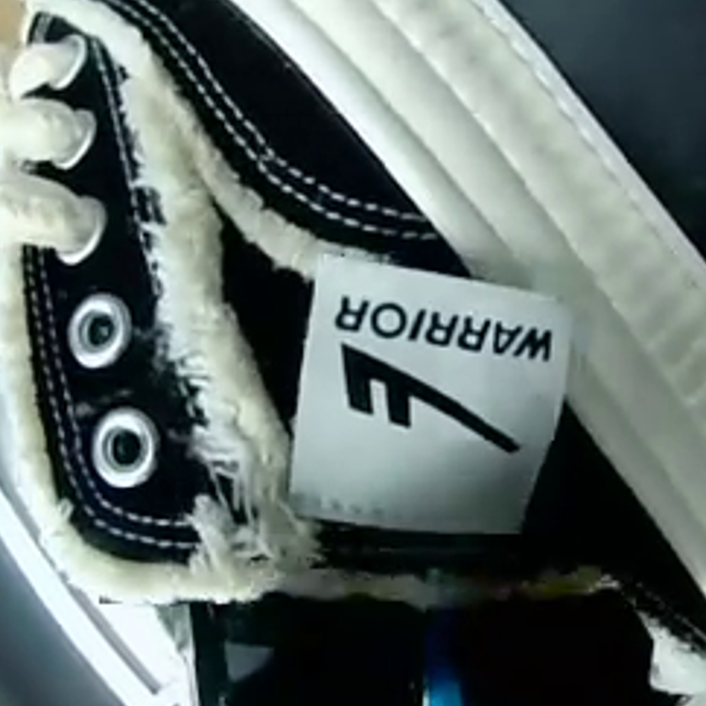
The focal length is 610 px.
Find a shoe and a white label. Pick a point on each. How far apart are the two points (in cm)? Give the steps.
Shoe: at (264, 80), depth: about 8.9 cm
White label: at (433, 377), depth: about 7.7 cm
Offset across the image: about 5.1 cm
Depth offset = 8.9 - 7.7 = 1.2 cm
Straight-line distance = sqrt(offset across the image^2 + depth offset^2) = sqrt(5.1^2 + 1.2^2) = 5.2 cm
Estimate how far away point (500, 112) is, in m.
0.089
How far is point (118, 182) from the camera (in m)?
0.092
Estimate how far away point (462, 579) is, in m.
0.084
